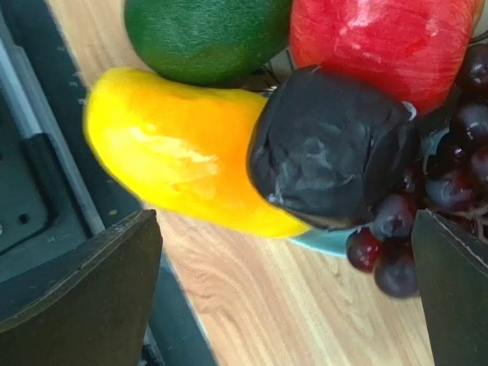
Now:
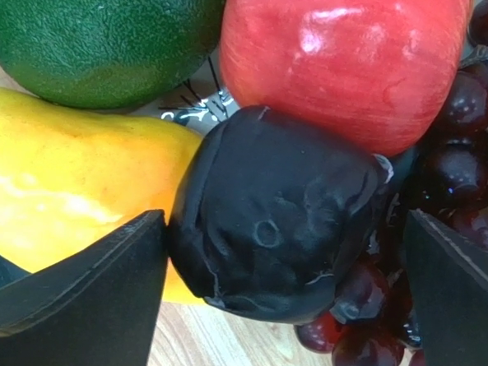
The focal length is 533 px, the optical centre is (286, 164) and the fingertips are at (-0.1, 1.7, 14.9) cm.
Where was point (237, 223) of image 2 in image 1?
[293, 140]
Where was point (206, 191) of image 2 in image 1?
[272, 124]
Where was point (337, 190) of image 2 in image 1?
[365, 118]
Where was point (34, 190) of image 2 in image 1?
[154, 135]
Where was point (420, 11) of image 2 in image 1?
out of view
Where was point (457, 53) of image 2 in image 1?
[467, 22]
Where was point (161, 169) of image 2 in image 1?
[243, 122]
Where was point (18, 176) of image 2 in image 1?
[144, 125]
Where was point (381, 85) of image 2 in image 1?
[404, 45]
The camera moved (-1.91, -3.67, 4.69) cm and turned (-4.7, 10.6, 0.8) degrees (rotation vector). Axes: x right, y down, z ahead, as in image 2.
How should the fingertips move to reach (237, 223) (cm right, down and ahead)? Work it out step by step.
Same point in image 1: (293, 140)
Lens distortion: small
Without the rotation = (293, 140) rotated by (4.7, -10.6, -0.8) degrees = (192, 96)
Shift in y = 96 - 223 = -127 px
Pixels from centre = 96 - 164 = -68 px
Depth = (focal length * move down - pixels from centre * move ahead) / shift = (533 * (-3.67) - (-68) * 4.69) / (-127) = (-1956.11 - (-318.92)) / (-127) = -1637.19 / (-127) = 12.9 cm
Right of the camera = (x - centre x) * depth / focal length = (237 - 286) * 12.9 / 533 = -1.2 cm
Down from the camera = (y - centre y) * depth / focal length = (223 - 164) * 12.9 / 533 = 1.4 cm
From the fingertips = (right, down, depth) - fingertips = (-1.2, 1.4, 12.9) - (-0.1, 1.7, 14.9) = (-1.1, -0.3, -2.0) cm
Between the fingers? maybe
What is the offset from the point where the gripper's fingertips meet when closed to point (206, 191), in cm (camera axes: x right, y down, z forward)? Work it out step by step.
Same point in image 1: (272, 124)
Lens distortion: small
Without the rotation = (272, 124) rotated by (4.7, -10.6, -0.8) degrees = (170, 79)
Shift in y = 79 - 191 = -112 px
Pixels from centre = 79 - 164 = -85 px
Depth = (focal length * move down - pixels from centre * move ahead) / shift = (533 * (-3.67) - (-85) * 4.69) / (-112) = (-1956.11 - (-398.65)) / (-112) = -1557.46 / (-112) = 13.9 cm
Right of the camera = (x - centre x) * depth / focal length = (206 - 286) * 13.9 / 533 = -2.1 cm
Down from the camera = (y - centre y) * depth / focal length = (191 - 164) * 13.9 / 533 = 0.7 cm
From the fingertips = (right, down, depth) - fingertips = (-2.1, 0.7, 13.9) - (-0.1, 1.7, 14.9) = (-2.0, -1.0, -1.0) cm
Between the fingers? maybe
